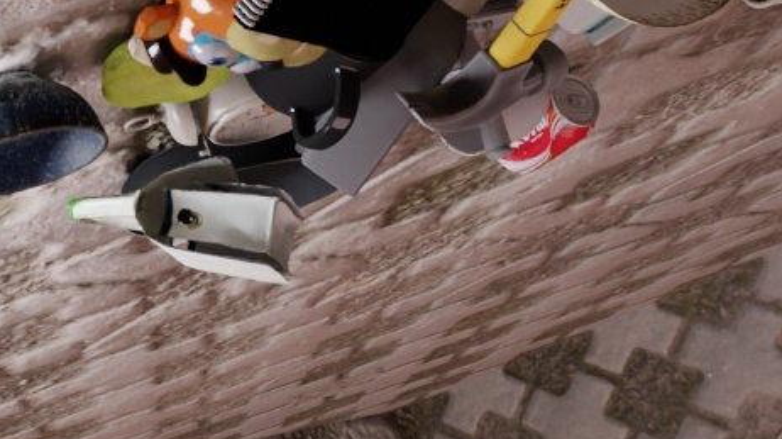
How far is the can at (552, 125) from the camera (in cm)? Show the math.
Edges: (498, 158), (598, 98)
Actual span ≈ 10.7 cm
Span in the image = √((598 - 498)² + (158 - 98)²) = 117 px
Focal length ≈ 1550 px
Depth = focal length × actual span / span in the image = 1550 × 10.7 / 117 = 141.8 cm
